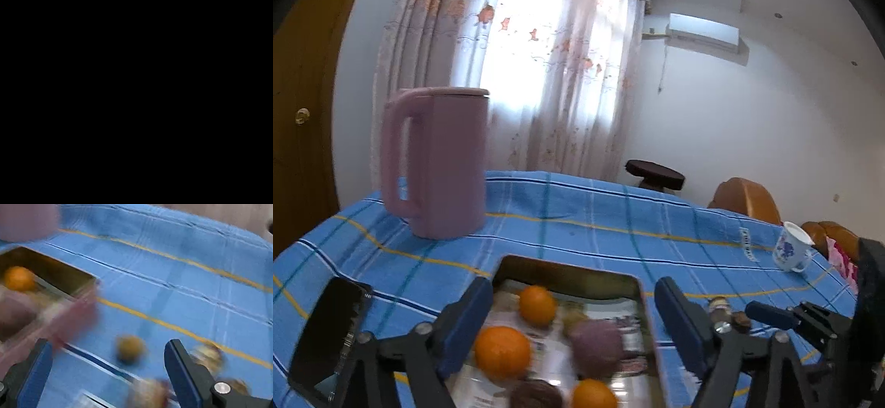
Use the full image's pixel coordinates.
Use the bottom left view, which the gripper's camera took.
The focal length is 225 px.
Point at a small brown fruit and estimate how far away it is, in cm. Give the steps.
Position in the image: (129, 349)
Opposite edges: (116, 350), (145, 350)
Apparent size = 145 − 116 = 29 px
True size ≈ 2.5 cm
Depth = focal length × true size / apparent size = 225 × 2.5 / 29 = 19.4 cm
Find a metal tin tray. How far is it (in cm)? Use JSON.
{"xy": [64, 285], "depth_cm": 27.2}
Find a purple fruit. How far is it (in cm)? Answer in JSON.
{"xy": [13, 315], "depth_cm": 18.7}
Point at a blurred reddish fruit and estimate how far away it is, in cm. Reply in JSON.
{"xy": [146, 402], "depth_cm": 13.4}
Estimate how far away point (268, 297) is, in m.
0.282
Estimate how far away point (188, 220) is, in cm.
38.8
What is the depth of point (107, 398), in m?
0.165
